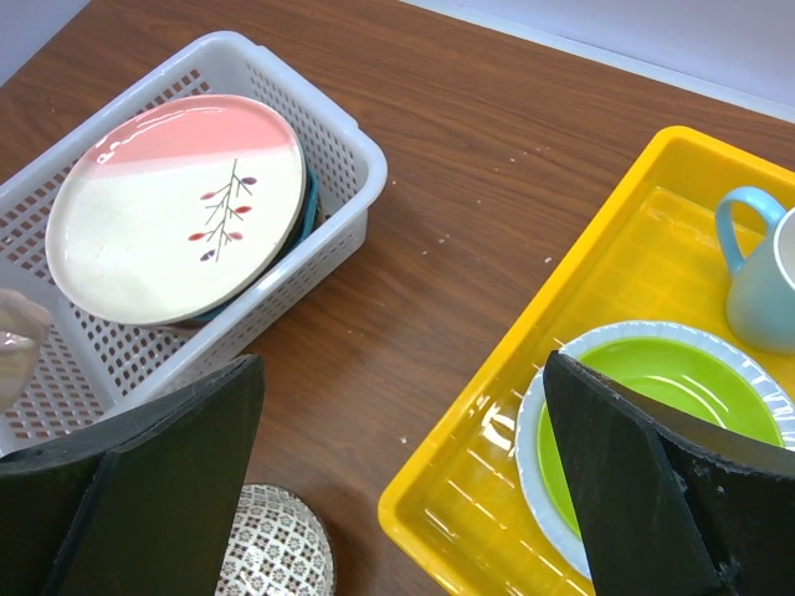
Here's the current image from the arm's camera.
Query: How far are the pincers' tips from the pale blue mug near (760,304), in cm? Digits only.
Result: 28.5
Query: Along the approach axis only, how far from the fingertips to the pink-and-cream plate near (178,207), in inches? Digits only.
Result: 8.5
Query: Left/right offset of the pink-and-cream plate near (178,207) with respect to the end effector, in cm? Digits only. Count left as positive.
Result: 17.6
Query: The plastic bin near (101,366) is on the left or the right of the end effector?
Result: left
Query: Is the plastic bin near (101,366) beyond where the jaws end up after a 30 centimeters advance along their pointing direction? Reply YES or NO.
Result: NO
